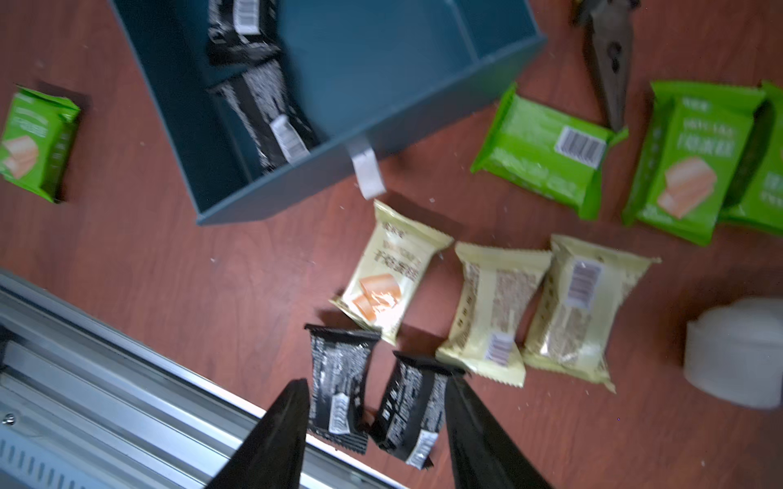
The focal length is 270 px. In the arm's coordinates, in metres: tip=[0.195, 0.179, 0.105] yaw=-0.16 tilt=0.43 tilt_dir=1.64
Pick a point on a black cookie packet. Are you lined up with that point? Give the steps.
Black cookie packet: pixel (243, 21)
Spot straight below the gripper: (398, 316)
Error right in the picture ≈ -0.104 m
Error up in the picture ≈ 0.182 m
Picture right, in the arm's axes = (cos(yaw), sin(yaw)) = (cos(-0.16), sin(-0.16)) = (0.987, -0.159)
Picture up, in the arm's axes = (-sin(yaw), cos(yaw)) = (0.159, 0.987)
Move = error right × picture right + error up × picture up = -0.104 × (0.987, -0.159) + 0.182 × (0.159, 0.987) = (-0.074, 0.196) m
New position = tip + move = (0.195, 0.179) + (-0.074, 0.196) = (0.121, 0.375) m
Distance to move = √((-0.074)² + 0.196²) = 0.210 m
Lined up (within 0.02 m)? 0.210 ≥ 0.02, so no
